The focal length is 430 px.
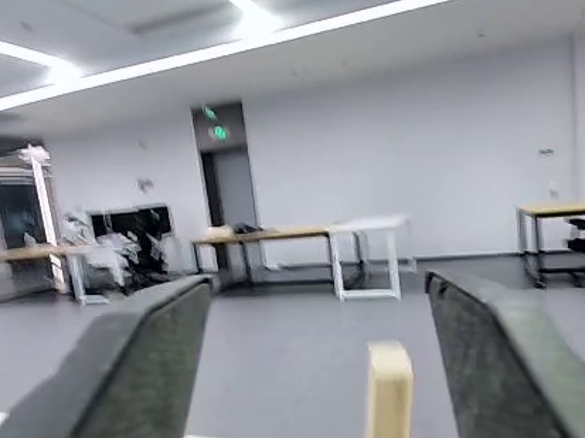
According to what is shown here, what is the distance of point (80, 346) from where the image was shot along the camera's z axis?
7.1cm

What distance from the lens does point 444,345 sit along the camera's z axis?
90 millimetres

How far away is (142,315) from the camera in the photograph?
0.07 metres

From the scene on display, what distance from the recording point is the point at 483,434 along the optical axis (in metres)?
0.07

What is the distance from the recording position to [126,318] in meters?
0.07

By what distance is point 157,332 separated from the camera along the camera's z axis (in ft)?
0.25

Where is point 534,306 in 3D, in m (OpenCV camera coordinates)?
(0.041, 0.015, 0.070)

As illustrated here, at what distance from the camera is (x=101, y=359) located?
0.07m

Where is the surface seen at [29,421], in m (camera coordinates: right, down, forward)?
(-0.034, 0.027, 0.059)

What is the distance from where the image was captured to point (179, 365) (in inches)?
3.27

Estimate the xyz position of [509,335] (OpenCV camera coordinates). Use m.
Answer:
(0.034, 0.018, 0.064)

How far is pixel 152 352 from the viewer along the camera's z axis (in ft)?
0.24
